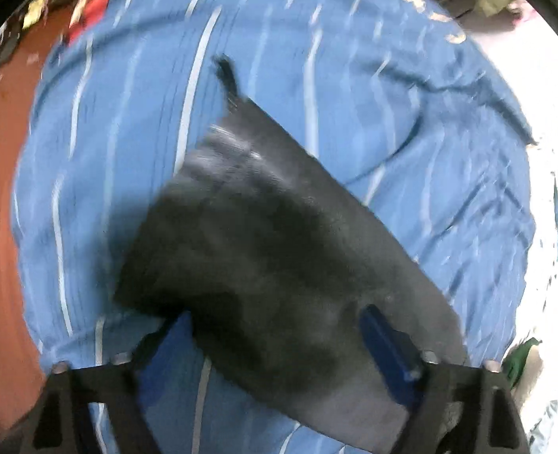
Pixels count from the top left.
Could you tell me how far apart the sheet at column 411, row 137 and the spot at column 107, row 352 really are? A rough figure will do. Write numbers in words.
=> twenty-three centimetres
Say the depth of the spot at column 282, row 270. A rough figure will do. Write numbers in words.
=> eleven centimetres
Where along the depth axis is the sheet at column 411, row 137, counting from the camera? A rough figure will do. Write numbers in words.
=> fifteen centimetres
the depth at the spot at column 92, row 162? A rough figure will do. Write numbers in words.
=> nine centimetres
Say whether the spot at column 313, row 244 is located less than 19 centimetres from the camera that shot this. (Y/N)
=> Y
How far away from the viewer does the spot at column 170, row 82 sit? A rough figure will do. Write numbers in words.
=> ten centimetres
